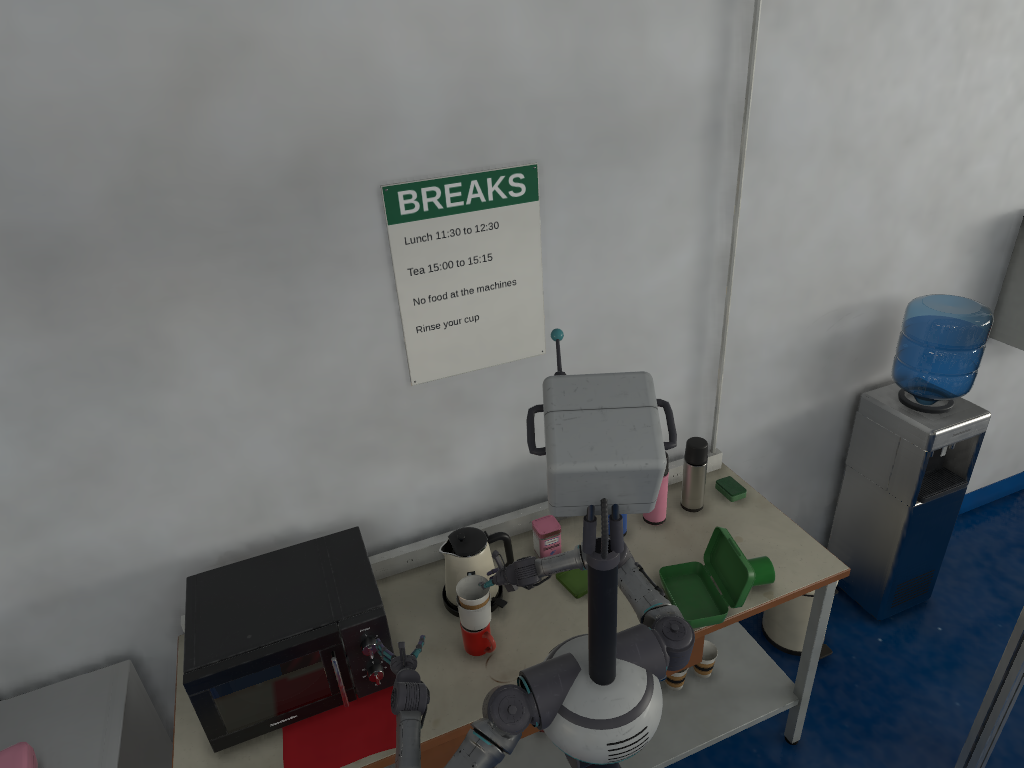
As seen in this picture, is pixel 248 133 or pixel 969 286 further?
pixel 969 286

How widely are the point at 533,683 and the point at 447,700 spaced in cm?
53.8

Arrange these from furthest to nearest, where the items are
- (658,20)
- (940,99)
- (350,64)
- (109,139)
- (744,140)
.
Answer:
(940,99)
(744,140)
(658,20)
(350,64)
(109,139)

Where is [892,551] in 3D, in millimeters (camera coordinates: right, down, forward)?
(1524, 671, 2692)

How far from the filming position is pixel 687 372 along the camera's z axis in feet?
7.519

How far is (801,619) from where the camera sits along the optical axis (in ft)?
8.723

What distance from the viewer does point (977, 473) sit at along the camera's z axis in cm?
332.2

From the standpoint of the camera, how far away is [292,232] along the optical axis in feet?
5.279

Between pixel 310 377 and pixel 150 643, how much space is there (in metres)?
0.942

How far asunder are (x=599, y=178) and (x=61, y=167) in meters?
1.265

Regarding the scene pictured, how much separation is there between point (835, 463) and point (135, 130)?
2729mm

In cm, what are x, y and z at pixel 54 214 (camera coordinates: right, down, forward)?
(-96.2, -35.6, 141.3)

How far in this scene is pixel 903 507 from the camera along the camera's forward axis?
8.494ft

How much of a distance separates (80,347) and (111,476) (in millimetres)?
354

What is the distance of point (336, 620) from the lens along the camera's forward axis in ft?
5.299

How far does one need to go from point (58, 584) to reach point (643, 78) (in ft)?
6.690

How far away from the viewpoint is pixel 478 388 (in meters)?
2.000

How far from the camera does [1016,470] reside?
3.458 meters

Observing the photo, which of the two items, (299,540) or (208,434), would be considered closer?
(208,434)

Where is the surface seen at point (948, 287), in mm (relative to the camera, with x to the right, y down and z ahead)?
(1702, -376, 2620)

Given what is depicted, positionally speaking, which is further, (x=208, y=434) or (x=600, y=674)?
(x=208, y=434)

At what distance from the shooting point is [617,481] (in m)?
1.012

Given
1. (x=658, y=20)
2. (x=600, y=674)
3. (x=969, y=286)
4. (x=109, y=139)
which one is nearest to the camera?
(x=600, y=674)
